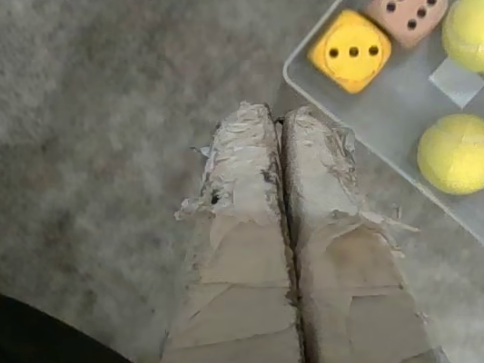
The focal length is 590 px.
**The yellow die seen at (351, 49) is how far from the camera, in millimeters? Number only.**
445

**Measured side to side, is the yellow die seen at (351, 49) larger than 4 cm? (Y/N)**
Y

